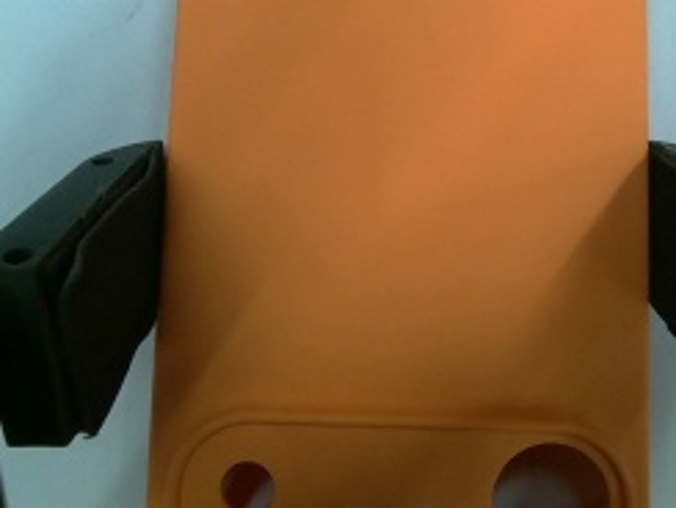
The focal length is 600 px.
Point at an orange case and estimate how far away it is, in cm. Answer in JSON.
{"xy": [401, 332], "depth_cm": 8.2}
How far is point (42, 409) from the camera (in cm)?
6.3
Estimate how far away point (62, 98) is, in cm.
10.5
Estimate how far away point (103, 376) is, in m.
0.071
